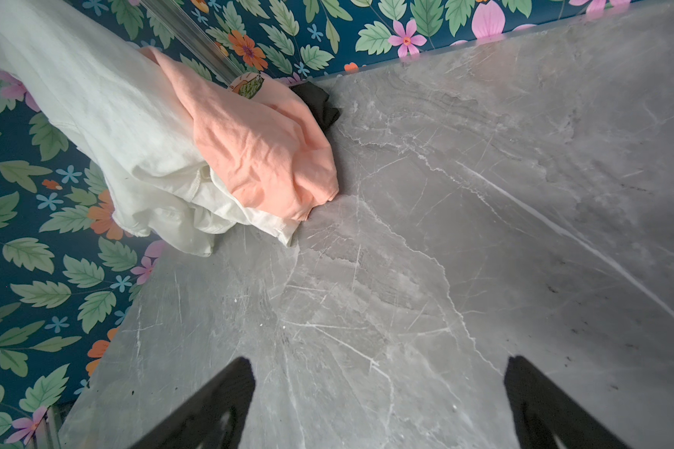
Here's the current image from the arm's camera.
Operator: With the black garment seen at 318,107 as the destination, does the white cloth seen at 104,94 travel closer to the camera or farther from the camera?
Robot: Farther.
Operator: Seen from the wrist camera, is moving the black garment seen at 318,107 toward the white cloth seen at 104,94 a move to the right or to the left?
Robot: Left.
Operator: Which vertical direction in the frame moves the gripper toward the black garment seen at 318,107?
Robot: Up.
